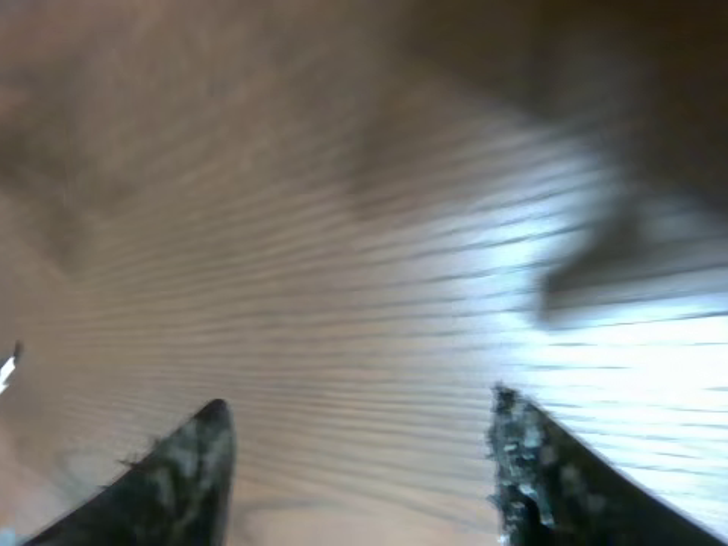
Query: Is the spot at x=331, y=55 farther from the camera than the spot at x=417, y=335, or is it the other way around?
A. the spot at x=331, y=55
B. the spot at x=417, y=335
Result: B. the spot at x=417, y=335
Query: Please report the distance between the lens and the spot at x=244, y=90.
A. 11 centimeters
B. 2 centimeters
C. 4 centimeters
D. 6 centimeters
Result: A. 11 centimeters
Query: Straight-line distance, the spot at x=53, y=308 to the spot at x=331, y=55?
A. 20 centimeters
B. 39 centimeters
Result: A. 20 centimeters
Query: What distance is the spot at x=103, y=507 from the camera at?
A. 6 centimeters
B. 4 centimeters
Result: A. 6 centimeters
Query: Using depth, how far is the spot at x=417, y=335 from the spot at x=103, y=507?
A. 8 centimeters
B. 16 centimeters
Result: A. 8 centimeters
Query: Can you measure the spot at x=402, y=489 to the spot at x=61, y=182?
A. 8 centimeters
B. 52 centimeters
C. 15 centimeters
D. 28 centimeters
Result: C. 15 centimeters
